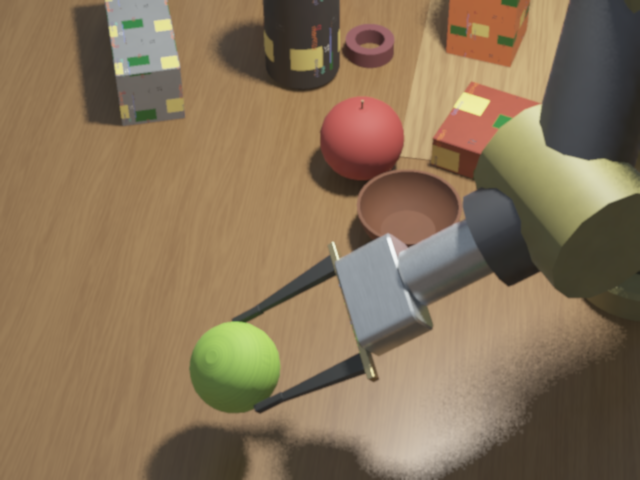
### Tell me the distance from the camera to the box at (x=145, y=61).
4.9 ft

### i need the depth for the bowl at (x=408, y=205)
4.7 ft

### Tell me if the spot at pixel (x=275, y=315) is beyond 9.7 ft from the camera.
no

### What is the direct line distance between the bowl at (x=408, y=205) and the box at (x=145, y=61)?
1.0 ft

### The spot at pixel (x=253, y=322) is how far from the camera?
4.4 ft

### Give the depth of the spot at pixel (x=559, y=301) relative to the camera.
4.5 ft

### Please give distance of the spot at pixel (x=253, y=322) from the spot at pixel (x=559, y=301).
0.9 ft

